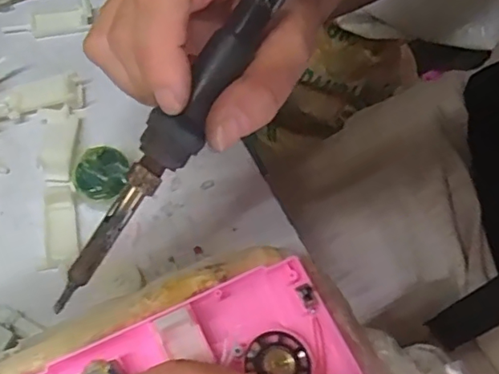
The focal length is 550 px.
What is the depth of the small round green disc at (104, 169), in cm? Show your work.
Opposite edges: (72, 172), (128, 171)
Physical size ≈ 3.1 cm
Size in pixels = √((128 − 72)² + (172 − 171)²) = 56 px
Depth = focal length × physical size ÷ size in pixels = 550 × 3.1 ÷ 56 = 30.4 cm
